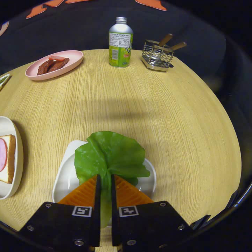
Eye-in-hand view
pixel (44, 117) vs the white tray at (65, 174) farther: Pixel (44, 117)
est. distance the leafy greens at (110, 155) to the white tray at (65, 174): 81 mm
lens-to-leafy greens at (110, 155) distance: 145 mm
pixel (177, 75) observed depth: 318 mm
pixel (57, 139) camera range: 173 mm
